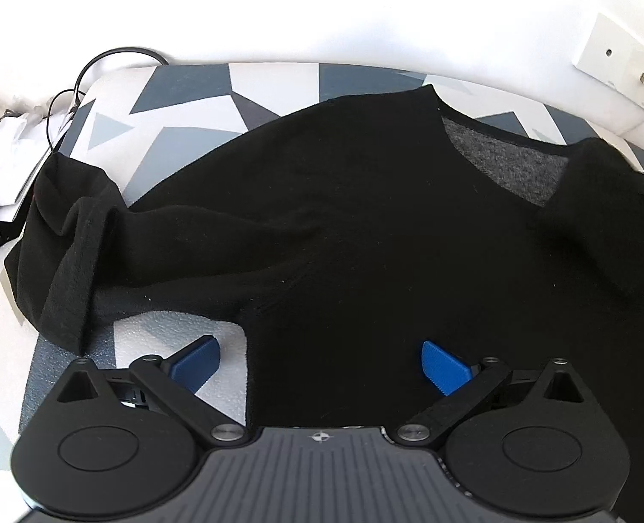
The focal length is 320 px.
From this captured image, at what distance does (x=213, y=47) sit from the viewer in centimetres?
27.3

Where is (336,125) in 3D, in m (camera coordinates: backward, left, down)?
(-0.211, -0.010, -0.096)

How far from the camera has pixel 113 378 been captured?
0.080m

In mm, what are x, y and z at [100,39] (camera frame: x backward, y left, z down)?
(-231, 256, -259)

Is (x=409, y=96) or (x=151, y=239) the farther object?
(x=409, y=96)

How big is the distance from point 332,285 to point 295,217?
44 mm

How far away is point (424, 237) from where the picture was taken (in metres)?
0.176

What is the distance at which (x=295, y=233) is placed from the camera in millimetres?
172

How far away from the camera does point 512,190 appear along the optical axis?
20.1 centimetres

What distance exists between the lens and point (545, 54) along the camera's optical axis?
231 mm

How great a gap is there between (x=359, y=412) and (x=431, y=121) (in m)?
0.214

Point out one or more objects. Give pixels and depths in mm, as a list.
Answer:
- black garment (360, 206): 181 mm

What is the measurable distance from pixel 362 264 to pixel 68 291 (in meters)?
0.171

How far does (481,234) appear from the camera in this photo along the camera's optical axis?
0.178m

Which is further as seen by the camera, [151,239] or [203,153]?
[203,153]

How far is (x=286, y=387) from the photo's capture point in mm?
140

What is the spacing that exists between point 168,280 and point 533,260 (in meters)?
0.221

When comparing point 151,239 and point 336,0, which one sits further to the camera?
point 336,0
